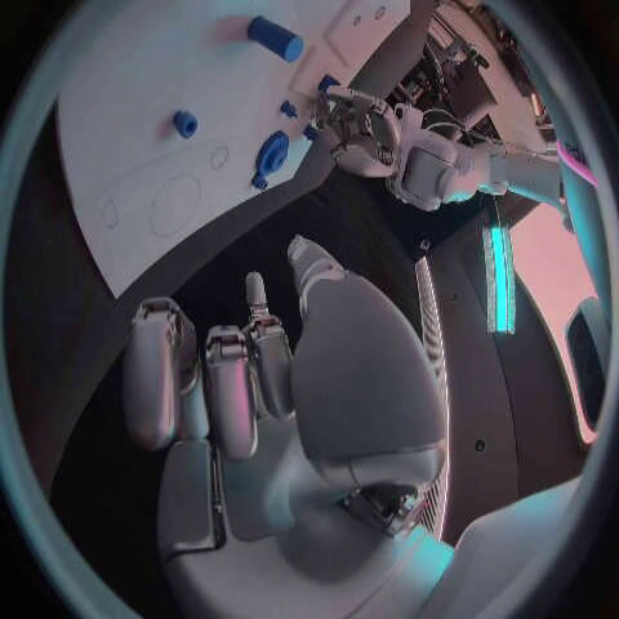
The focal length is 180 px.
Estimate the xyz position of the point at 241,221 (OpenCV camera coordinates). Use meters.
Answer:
(-0.131, -0.147, 0.331)

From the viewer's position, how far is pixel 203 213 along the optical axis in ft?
0.620

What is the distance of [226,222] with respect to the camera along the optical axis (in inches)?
10.87

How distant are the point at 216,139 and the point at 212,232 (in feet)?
0.499

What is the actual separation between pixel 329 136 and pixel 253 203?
0.823ft

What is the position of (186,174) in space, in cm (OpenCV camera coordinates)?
(-11.1, -10.2, 12.3)

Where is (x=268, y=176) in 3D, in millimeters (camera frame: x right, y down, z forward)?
(-64, -190, 272)

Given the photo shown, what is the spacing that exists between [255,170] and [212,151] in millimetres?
108

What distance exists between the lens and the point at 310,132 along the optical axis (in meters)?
0.244

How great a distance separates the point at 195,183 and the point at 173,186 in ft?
0.094

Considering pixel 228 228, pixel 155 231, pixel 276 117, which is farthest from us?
pixel 228 228

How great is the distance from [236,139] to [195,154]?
53 mm

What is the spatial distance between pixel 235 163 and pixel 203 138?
71 mm

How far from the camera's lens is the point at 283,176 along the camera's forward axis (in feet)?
1.059

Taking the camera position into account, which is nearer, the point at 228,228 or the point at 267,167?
the point at 267,167

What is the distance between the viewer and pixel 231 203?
234mm

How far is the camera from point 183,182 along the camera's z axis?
12.6 cm

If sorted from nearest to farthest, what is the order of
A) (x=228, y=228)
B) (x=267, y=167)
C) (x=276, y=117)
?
(x=276, y=117) → (x=267, y=167) → (x=228, y=228)

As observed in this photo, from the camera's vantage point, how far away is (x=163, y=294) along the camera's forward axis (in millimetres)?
218

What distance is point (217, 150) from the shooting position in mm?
135

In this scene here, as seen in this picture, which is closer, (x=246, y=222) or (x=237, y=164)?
(x=237, y=164)

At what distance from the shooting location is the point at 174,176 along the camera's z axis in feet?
0.365

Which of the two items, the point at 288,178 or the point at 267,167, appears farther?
the point at 288,178
